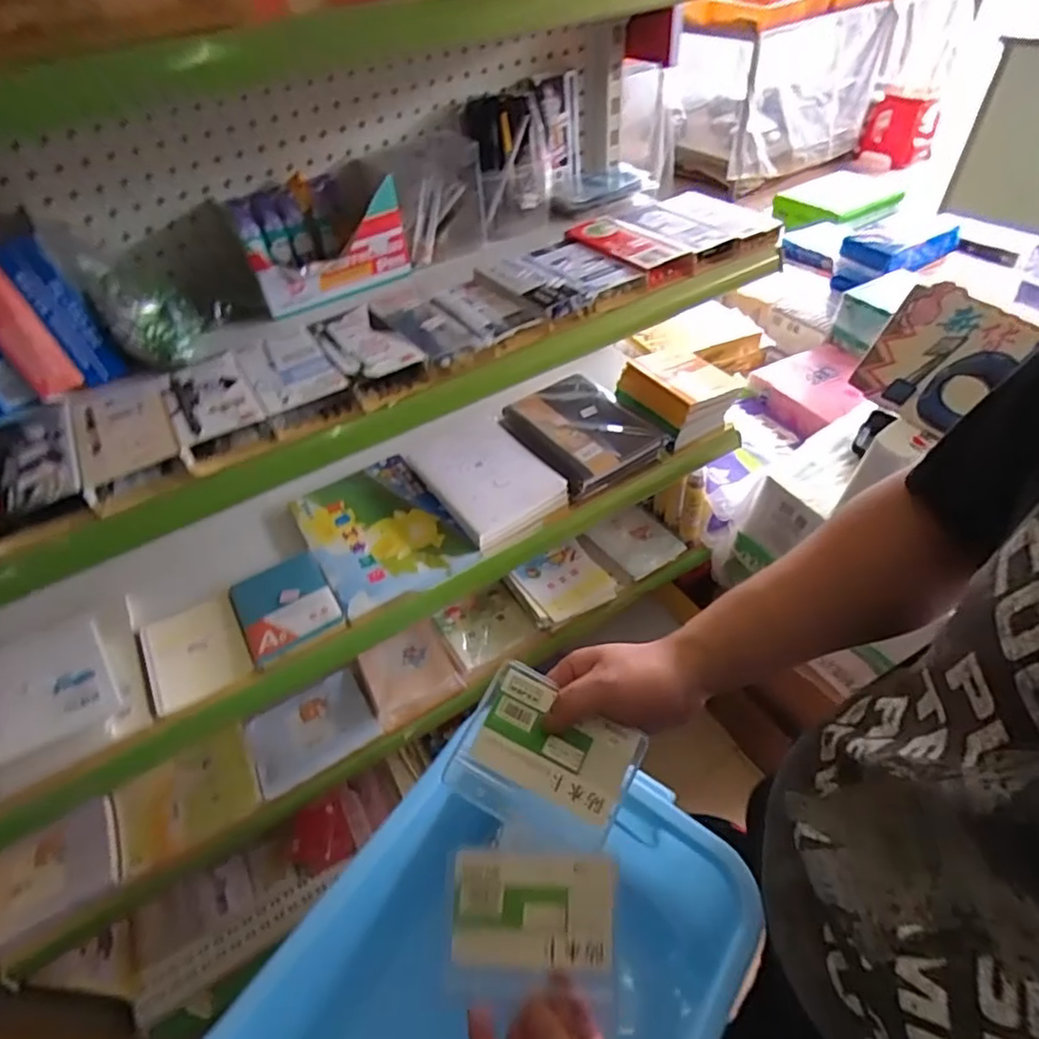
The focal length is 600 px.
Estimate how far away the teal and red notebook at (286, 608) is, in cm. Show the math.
Edges: (240, 629), (328, 585)
Real size ≈ 12.5 cm
Apparent size = √((328 - 240)² + (629 - 585)²) = 98 px
Depth = focal length × real size / apparent size = 600 × 12.5 / 98 = 76.5 cm
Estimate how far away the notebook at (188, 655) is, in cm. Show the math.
Edges: (145, 675), (243, 634)
Real size ≈ 12.8 cm
Apparent size = √((243 - 145)² + (675 - 634)²) = 106 px
Depth = focal length × real size / apparent size = 600 × 12.8 / 106 = 72.5 cm
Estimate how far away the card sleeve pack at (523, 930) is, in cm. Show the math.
Edges: (503, 848), (503, 1035)
Real size ≈ 12.0 cm
Apparent size = 1035 - 848 = 187 px
Depth = focal length × real size / apparent size = 600 × 12.0 / 187 = 38.5 cm
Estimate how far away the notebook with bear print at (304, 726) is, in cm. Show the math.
Edges: (253, 765), (367, 701)
Real size ≈ 20.4 cm
Apparent size = √((367 - 253)² + (765 - 701)²) = 131 px
Depth = focal length × real size / apparent size = 600 × 20.4 / 131 = 93.4 cm
